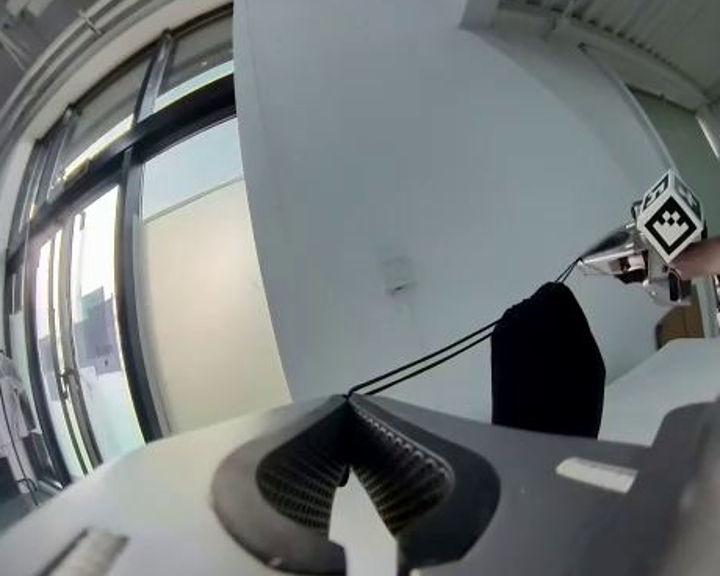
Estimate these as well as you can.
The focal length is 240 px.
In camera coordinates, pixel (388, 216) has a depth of 0.69 metres.
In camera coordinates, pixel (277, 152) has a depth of 0.72 metres.
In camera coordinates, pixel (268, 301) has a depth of 0.65 metres.
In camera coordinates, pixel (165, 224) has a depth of 1.10 metres.
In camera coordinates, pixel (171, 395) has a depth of 1.01 metres.
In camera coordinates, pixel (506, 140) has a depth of 0.71 metres.
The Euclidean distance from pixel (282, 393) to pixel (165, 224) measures 1.17 metres.
